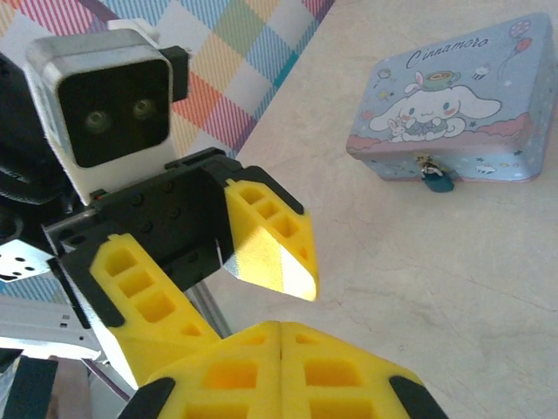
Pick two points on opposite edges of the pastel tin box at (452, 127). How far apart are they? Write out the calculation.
Real span ~ 13.9 cm
Opposite edges: (452, 39), (452, 177)
Span in pixels = 177 - 39 = 138 px
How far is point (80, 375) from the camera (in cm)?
80.1
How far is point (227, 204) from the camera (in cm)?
16.7
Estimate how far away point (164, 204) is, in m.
0.165
